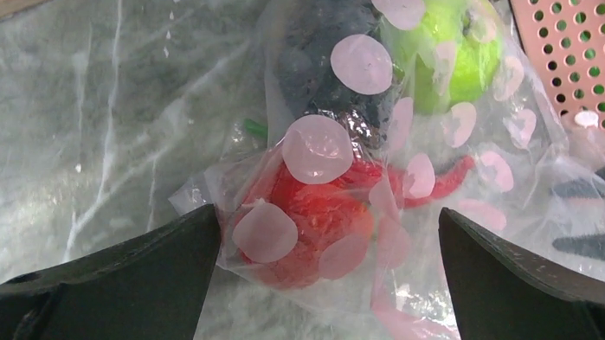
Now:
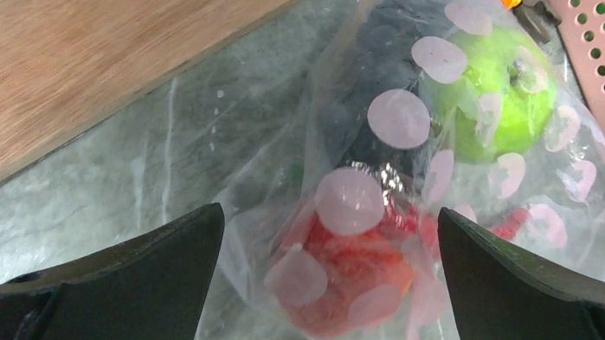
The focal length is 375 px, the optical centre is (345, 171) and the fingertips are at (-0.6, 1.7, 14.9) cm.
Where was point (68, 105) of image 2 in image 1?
out of view
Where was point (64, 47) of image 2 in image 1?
out of view
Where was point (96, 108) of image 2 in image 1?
out of view
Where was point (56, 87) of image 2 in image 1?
out of view
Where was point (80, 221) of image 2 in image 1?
[8, 114]
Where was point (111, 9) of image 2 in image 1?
out of view
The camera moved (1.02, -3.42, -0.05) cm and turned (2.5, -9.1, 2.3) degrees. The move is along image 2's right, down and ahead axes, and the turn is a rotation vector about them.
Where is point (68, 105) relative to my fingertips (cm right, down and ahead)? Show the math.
Match in image 1: out of view, so can't triangulate
Depth by eye ≈ 16.4 cm
Right of the camera ≈ -12.3 cm
Down from the camera ≈ -2.9 cm
From the fingertips = (right, down, depth) - fingertips = (-12.3, -2.9, 16.4) - (-0.6, 1.7, 14.9) = (-11.7, -4.6, 1.5) cm
Is that point where the fingertips would close? no
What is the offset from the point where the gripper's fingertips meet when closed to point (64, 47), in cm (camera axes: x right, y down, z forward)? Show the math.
Match in image 1: out of view, so can't triangulate
Depth by eye ≈ 16.6 cm
Right of the camera ≈ -12.6 cm
Down from the camera ≈ -5.6 cm
From the fingertips = (right, down, depth) - fingertips = (-12.6, -5.6, 16.6) - (-0.6, 1.7, 14.9) = (-12.0, -7.3, 1.7) cm
Is that point where the fingertips would close? no
